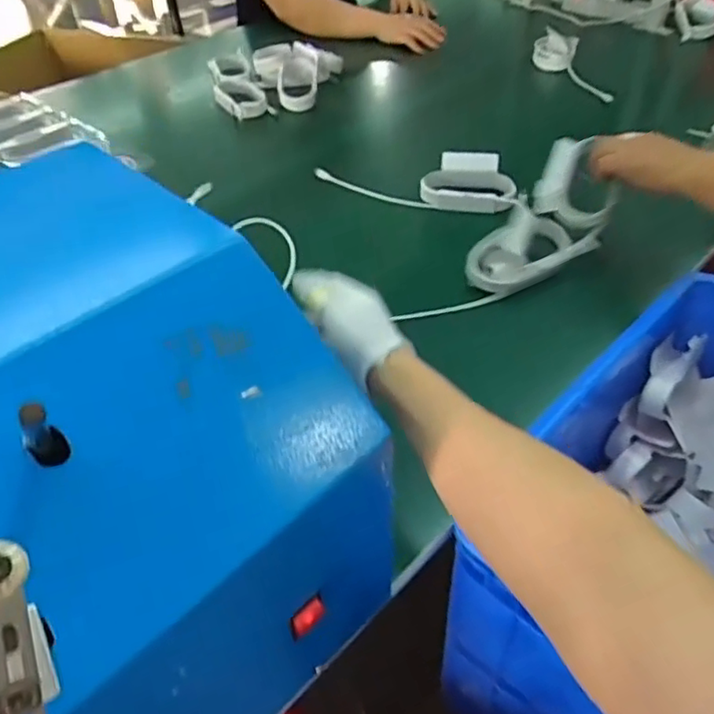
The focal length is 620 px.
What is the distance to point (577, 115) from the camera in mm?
1252

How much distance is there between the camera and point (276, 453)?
321 mm

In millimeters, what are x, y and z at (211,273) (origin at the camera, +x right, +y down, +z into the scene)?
(-77, -44, 331)

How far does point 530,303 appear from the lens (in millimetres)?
740

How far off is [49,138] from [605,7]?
125.1cm

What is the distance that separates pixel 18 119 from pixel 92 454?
106.2 cm

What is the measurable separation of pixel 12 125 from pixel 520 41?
1250mm

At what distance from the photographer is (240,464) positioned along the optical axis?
313 millimetres

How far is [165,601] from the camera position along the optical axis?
286 mm

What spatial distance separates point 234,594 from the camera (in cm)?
30.7

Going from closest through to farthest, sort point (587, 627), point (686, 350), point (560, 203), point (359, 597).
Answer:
point (587, 627) < point (359, 597) < point (686, 350) < point (560, 203)

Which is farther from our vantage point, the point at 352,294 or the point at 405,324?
the point at 405,324

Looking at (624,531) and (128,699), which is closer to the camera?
(128,699)

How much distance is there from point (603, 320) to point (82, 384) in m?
0.601

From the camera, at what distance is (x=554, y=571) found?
356 mm

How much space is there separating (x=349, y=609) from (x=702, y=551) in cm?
45.3

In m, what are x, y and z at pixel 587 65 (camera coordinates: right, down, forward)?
(0.574, -0.724, 1.552)

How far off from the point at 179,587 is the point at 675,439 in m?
0.643

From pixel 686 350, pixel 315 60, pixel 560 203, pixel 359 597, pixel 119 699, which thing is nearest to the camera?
pixel 119 699

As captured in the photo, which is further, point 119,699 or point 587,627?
point 587,627

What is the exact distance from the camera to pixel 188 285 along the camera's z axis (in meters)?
0.324

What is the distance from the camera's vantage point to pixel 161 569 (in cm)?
28.8

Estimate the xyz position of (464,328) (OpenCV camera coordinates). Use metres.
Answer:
(0.127, -0.034, 0.736)
